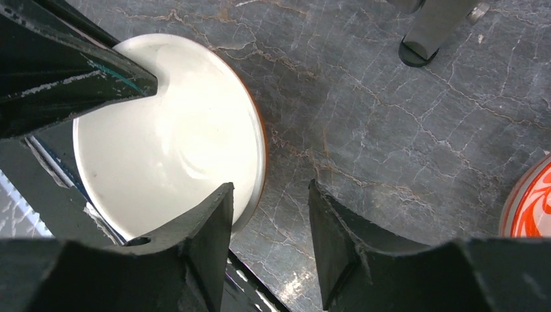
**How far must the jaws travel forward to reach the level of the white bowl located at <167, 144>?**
1.6 inches

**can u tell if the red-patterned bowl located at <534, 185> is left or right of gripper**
right

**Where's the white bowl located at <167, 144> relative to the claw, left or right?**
left

